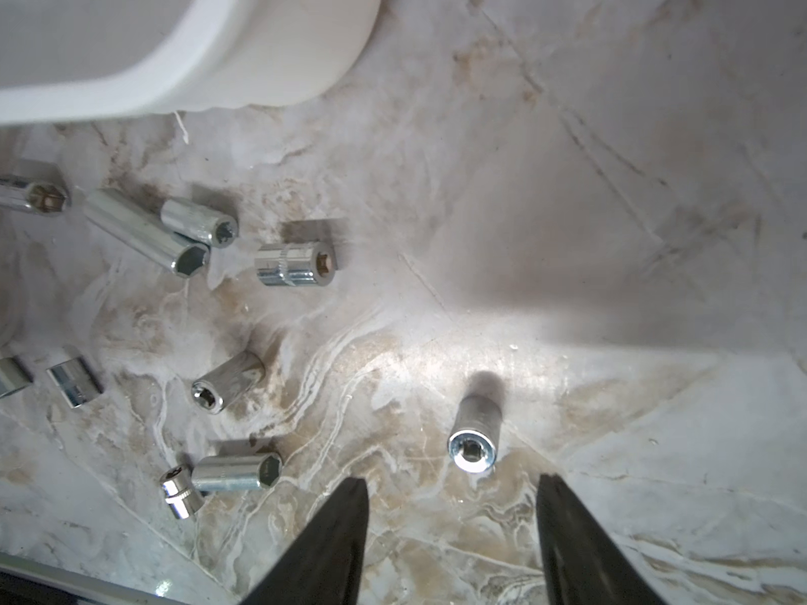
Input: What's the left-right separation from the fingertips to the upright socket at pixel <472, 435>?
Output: Close to 6 millimetres right.
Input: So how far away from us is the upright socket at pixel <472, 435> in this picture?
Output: Its depth is about 128 millimetres.
